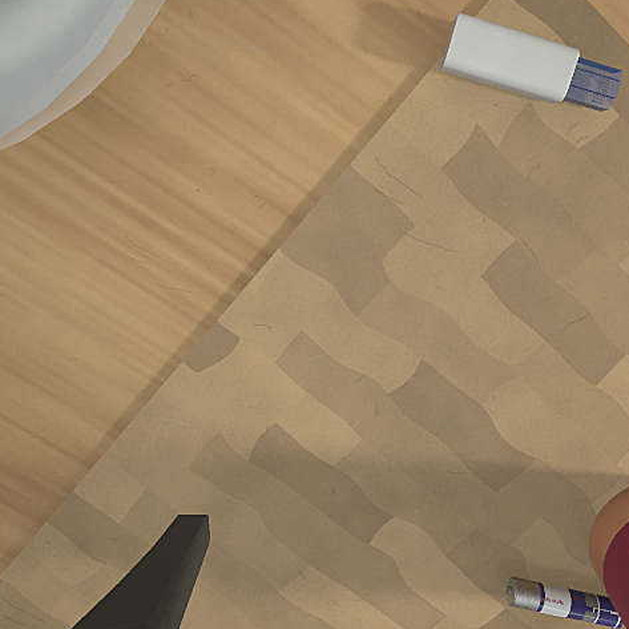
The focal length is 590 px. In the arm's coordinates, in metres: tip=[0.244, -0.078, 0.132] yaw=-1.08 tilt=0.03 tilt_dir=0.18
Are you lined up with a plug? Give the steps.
Plug: at (527, 64)
Going straight down, the gripper lands at: (398, 376)
Offset right in the picture ≈ 0.036 m
Offset up in the picture ≈ 0.102 m
Picture right, in the arm's axes = (cos(yaw), sin(yaw)) = (cos(-1.08), sin(-1.08)) = (0.471, -0.882)
Picture up, in the arm's axes = (-sin(yaw), cos(yaw)) = (0.882, 0.471)
Move = offset right · picture right + offset up · picture up = 0.036 · (0.471, -0.882) + 0.102 · (0.882, 0.471) = (0.107, 0.016) m
New position = tip + move = (0.244, -0.078) + (0.107, 0.016) = (0.351, -0.062) m
Length of the move = √(0.107² + 0.016²) = 0.108 m
Lined up (within 0.02 m)? 0.108 ≥ 0.02, so no
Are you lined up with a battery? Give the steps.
Battery: at (561, 603)
Going straight down, the gripper lands at: (398, 376)
Offset right in the picture ≈ 0.062 m
Offset up in the picture ≈ -0.088 m
Picture right, in the arm's axes = (cos(yaw), sin(yaw)) = (cos(-1.08), sin(-1.08)) = (0.471, -0.882)
Picture up, in the arm's axes = (-sin(yaw), cos(yaw)) = (0.882, 0.471)
Move = offset right · picture right + offset up · picture up = 0.062 · (0.471, -0.882) + (-0.088) · (0.882, 0.471) = (-0.048, -0.096) m
New position = tip + move = (0.244, -0.078) + (-0.048, -0.096) = (0.196, -0.174) m
Length of the move = √((-0.048)² + (-0.096)²) = 0.107 m
Lined up (within 0.02 m)? 0.107 ≥ 0.02, so no
